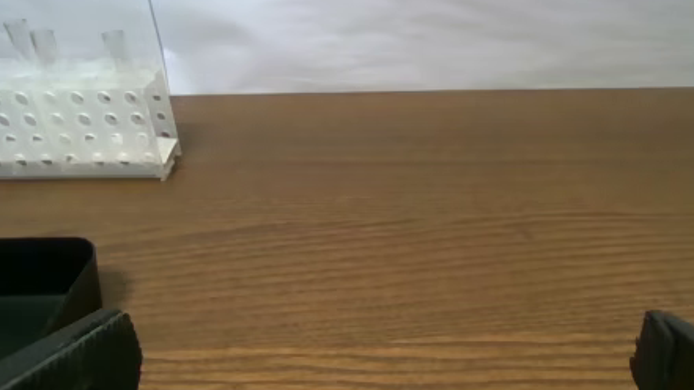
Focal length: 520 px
Which one is less deep in the scene, the rack at (51, 123) or the point at (682, 235)?
The point at (682, 235)
Which one is less deep in the scene, the point at (468, 184) or the point at (353, 25)?
The point at (468, 184)
Which one is less deep in the scene, the point at (398, 98) or the point at (186, 165)?
The point at (186, 165)
Give me the direct distance from the rack at (51, 123) to the point at (468, 184).
13.9 inches
